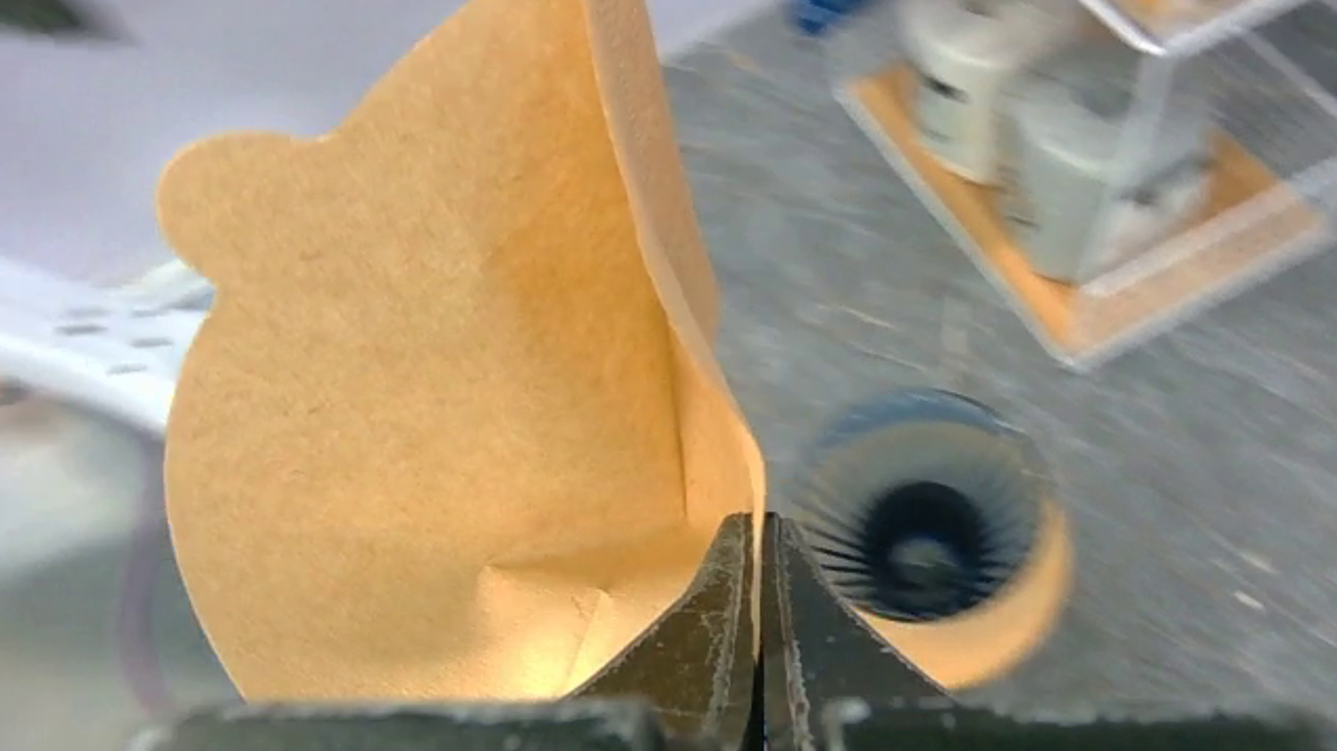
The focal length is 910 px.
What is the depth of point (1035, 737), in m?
0.03
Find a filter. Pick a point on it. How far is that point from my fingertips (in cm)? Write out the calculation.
Where the fingertips would meet: pixel (760, 537), depth ≈ 14.9 cm
Filter: pixel (1094, 191), depth ≈ 49.9 cm
Forward = object depth - fingertip depth = 49.9 - 14.9 = 35.0 cm
Right of the fingertips ≈ 18.0 cm
Down from the fingertips ≈ -15.0 cm
Straight-line distance = √(forward² + right² + down²) = √(35.0² + 18.0² + (-15.0)²) = 42.1 cm
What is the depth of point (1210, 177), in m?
0.59
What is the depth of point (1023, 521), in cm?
35.9
